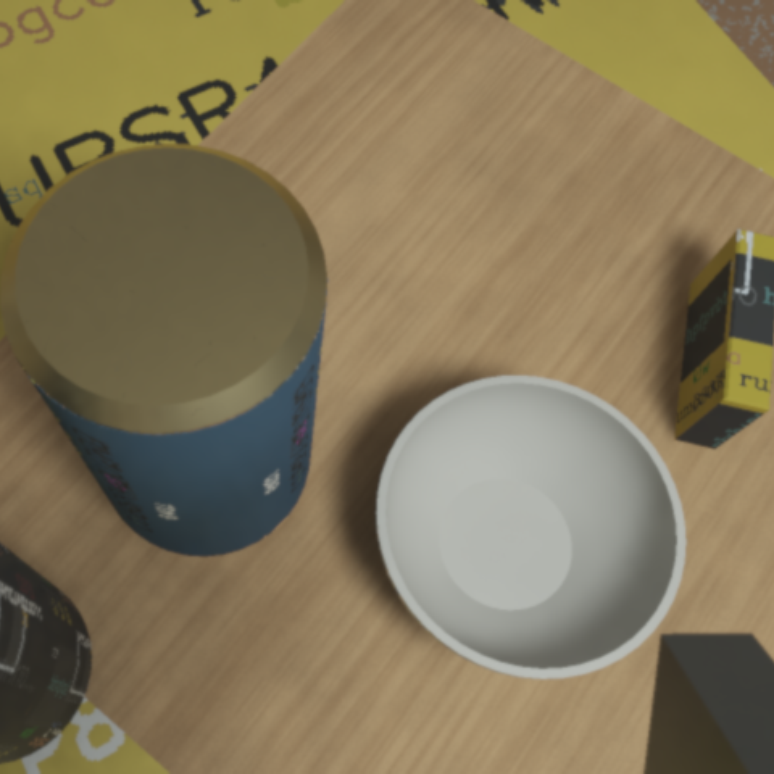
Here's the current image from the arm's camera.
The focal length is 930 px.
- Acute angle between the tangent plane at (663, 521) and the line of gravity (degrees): 10
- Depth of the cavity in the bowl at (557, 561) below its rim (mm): 31
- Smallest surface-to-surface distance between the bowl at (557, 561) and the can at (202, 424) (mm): 21
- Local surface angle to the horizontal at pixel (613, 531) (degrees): 46
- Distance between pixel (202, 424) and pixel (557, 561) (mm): 153
